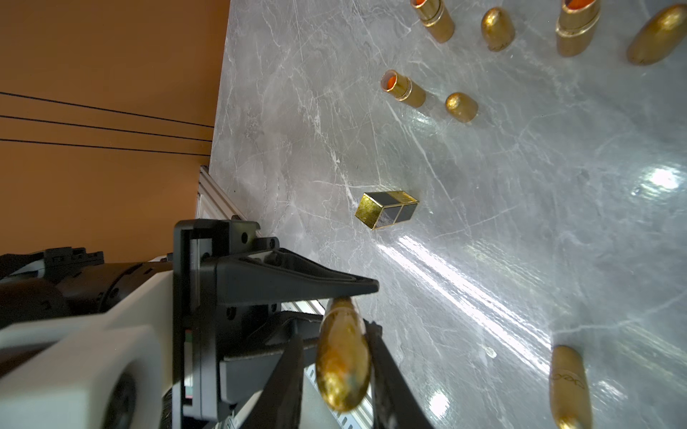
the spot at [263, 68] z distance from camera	424 mm
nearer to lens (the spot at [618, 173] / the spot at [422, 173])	The spot at [618, 173]
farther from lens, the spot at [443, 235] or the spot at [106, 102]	The spot at [106, 102]
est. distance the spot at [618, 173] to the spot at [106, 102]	728 mm
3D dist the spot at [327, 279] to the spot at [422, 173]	169 mm
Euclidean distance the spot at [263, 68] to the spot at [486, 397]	519 mm
